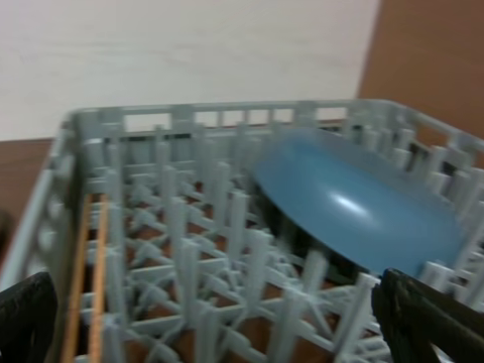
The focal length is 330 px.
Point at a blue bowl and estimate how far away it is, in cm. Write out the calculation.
Pixel: (355, 206)
Opposite edges: (267, 145), (446, 261)
Span in pixels = √((446 - 267)² + (261 - 145)²) = 213 px
Real span ≈ 16.4 cm
Distance from the camera = focal length · real span / span in pixels = 330 · 16.4 / 213 = 25.4 cm
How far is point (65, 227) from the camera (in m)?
0.29
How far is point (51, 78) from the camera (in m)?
0.52
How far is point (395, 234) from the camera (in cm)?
22.5
